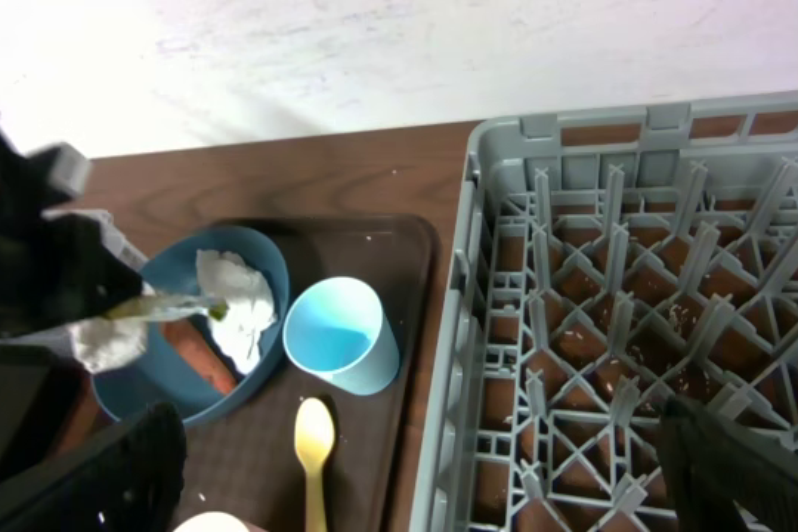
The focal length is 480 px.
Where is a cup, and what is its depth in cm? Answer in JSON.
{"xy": [342, 346], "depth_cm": 40.4}
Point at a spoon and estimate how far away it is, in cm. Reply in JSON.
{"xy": [315, 421], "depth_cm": 39.0}
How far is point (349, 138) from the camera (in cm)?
58.8
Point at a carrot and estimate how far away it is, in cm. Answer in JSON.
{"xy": [181, 333], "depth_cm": 46.0}
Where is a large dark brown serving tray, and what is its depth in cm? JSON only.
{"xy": [371, 249], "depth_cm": 48.4}
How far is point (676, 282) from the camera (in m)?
0.368
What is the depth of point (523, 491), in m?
0.319
